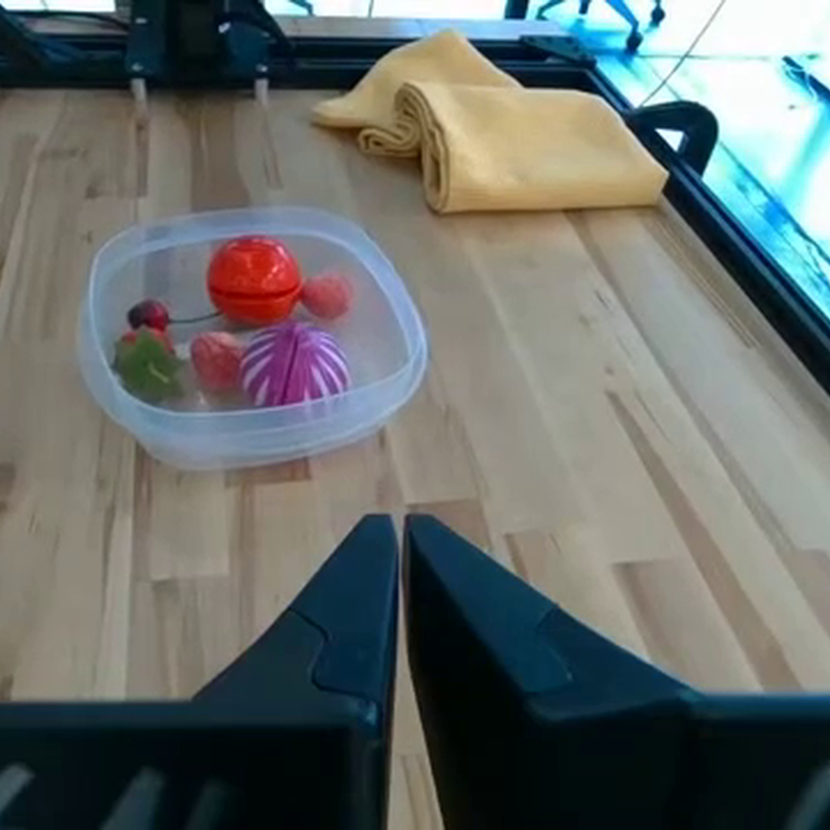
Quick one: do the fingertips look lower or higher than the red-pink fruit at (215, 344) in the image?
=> lower
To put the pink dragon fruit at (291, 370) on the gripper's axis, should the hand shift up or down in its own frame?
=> down
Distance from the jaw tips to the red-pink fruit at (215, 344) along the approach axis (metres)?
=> approx. 0.293m
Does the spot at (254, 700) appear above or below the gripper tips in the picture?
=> below
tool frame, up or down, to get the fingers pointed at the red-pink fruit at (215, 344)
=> down
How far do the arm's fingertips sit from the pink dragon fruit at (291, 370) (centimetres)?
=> approx. 27.6cm
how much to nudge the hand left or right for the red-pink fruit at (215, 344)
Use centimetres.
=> 7.5cm to the left
